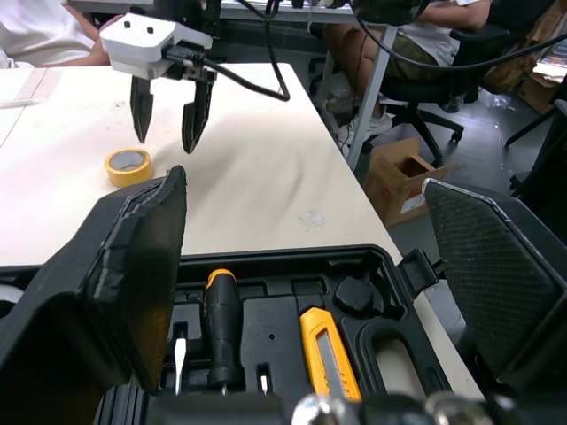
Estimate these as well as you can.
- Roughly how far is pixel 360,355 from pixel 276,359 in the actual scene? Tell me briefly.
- Just about 55 millimeters.
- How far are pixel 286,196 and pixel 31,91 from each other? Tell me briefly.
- It's about 567 millimeters.
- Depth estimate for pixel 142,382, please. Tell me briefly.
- 68 millimeters.
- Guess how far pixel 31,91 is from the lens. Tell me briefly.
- It's about 634 millimeters away.
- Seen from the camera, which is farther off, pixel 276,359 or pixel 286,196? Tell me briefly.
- Pixel 286,196.
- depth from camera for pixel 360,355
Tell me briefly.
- Approximately 229 millimeters.
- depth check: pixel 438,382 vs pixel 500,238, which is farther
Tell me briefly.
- That would be pixel 438,382.
